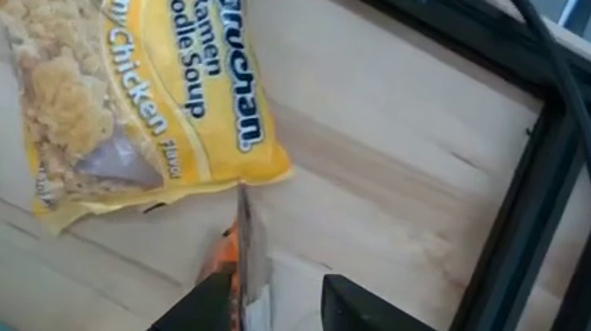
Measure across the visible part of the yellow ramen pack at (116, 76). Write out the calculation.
Real size ≈ 9.7 cm
Opposite edges: (22, 96), (248, 50)
Size in the image = √((248 - 22)² + (96 - 50)²) = 231 px
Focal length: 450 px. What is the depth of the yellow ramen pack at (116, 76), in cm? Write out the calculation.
Distance = focal length × real size / size in the image = 450 × 9.7 / 231 = 18.9 cm
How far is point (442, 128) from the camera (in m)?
0.245
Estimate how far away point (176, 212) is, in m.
0.226
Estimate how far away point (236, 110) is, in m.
0.194
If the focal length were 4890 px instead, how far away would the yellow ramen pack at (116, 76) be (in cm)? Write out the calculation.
Distance = focal length × real size / size in the image = 4890 × 9.7 / 231 = 205.3 cm
